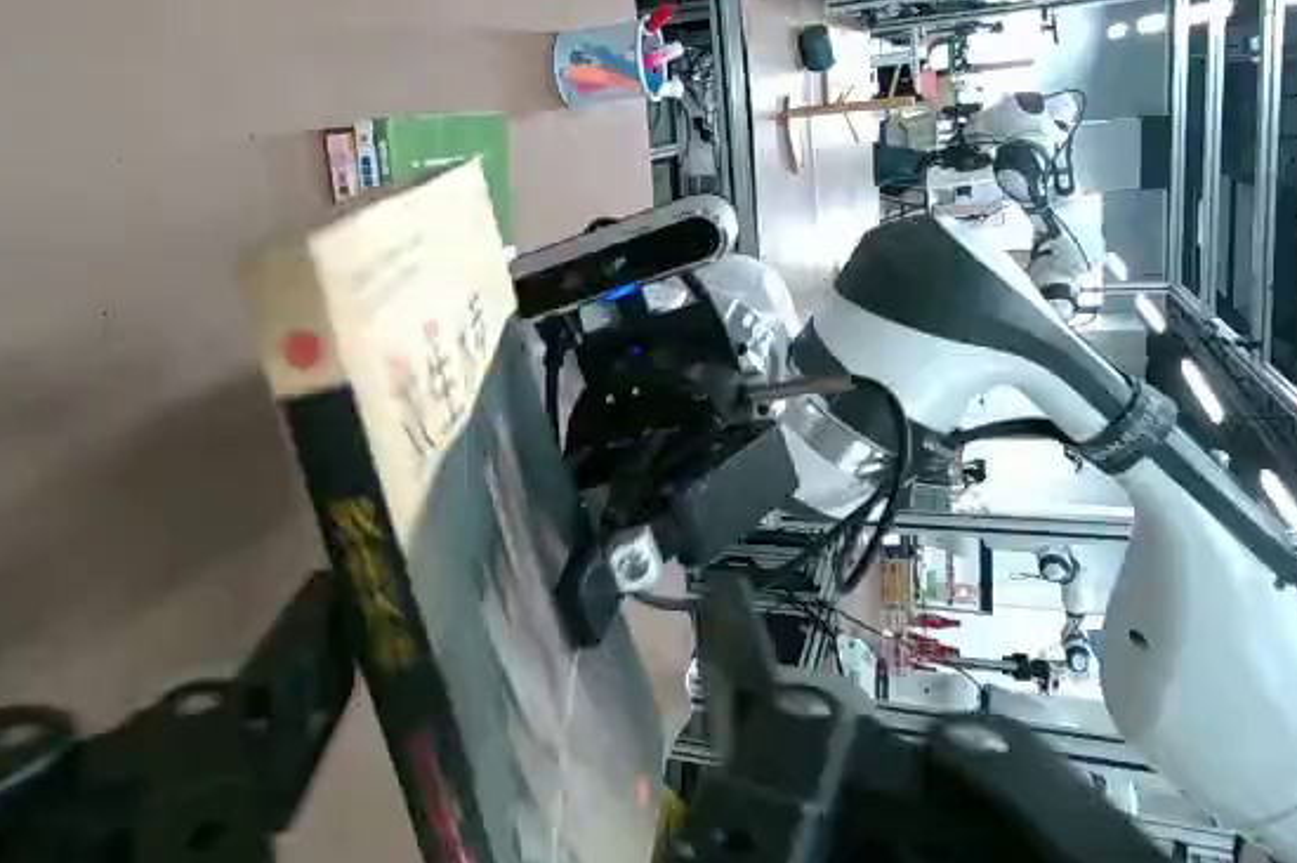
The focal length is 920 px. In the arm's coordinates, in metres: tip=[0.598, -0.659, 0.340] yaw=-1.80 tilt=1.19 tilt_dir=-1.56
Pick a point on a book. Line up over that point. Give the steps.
Book: pixel (463, 515)
Going straight down, the gripper lands at: (489, 604)
Gap right in the image ≈ -0.005 m
Gap up in the image ≈ 0.015 m
Image right, in the arm's axes = (cos(yaw), sin(yaw)) = (cos(-1.80), sin(-1.80)) = (-0.227, -0.974)
Image up, in the arm's axes = (-sin(yaw), cos(yaw)) = (0.974, -0.227)
Move = gap right · image right + gap up · image up = -0.005 · (-0.227, -0.974) + 0.015 · (0.974, -0.227) = (0.016, 0.001) m
Goal = tip + move = (0.598, -0.659) + (0.016, 0.001) = (0.614, -0.658) m
Length of the move = √(0.016² + 0.001²) = 0.016 m
Lined up before moving (within 0.02 m)? 0.016 < 0.02, so yes
